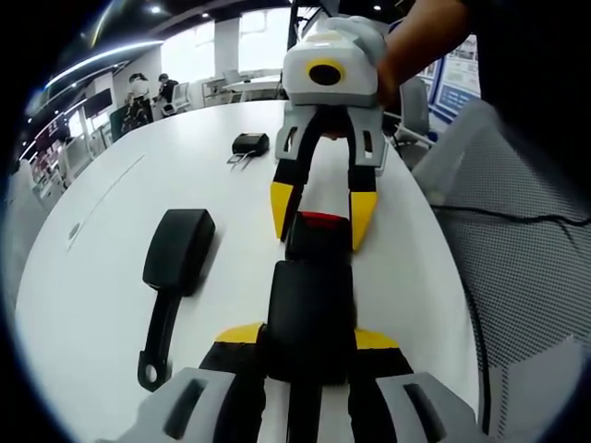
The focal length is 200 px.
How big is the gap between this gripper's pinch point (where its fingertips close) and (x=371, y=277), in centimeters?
6.7

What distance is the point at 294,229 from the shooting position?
14.9 centimetres

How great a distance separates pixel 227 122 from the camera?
407mm

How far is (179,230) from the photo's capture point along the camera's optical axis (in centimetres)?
13.5

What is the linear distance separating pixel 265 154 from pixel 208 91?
14.968ft

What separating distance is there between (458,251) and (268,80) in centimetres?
204.1

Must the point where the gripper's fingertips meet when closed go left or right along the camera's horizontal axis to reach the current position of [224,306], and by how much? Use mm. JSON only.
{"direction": "left", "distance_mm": 61}

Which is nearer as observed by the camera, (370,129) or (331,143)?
(370,129)

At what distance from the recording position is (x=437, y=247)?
172 mm

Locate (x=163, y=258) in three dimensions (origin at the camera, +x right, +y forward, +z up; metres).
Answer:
(-0.107, 0.121, -0.017)

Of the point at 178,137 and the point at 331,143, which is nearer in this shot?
the point at 331,143

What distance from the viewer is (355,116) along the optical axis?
0.146m

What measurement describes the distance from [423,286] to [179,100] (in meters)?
4.087

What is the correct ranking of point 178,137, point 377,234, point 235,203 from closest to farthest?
point 377,234 → point 235,203 → point 178,137

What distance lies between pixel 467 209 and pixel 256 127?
16.02 inches

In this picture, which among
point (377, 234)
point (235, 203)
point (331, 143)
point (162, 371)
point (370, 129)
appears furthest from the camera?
point (331, 143)

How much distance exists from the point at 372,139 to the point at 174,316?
21.6 centimetres

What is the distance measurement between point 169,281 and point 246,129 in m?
0.355

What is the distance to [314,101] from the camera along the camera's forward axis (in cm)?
14.6

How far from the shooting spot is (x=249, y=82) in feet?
4.600

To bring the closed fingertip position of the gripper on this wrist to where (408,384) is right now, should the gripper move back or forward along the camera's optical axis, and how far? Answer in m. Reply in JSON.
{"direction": "back", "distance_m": 0.068}

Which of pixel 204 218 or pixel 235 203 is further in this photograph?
pixel 235 203

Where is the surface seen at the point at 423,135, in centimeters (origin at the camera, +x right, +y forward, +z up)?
(76.2, 94.7, 64.0)

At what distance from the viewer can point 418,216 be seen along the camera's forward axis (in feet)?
0.659

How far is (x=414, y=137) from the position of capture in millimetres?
729

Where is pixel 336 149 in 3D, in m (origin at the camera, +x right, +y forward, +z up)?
(0.055, 0.296, 0.143)

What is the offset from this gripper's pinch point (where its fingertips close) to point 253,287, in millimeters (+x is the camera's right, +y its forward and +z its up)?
(-41, 26, 20)
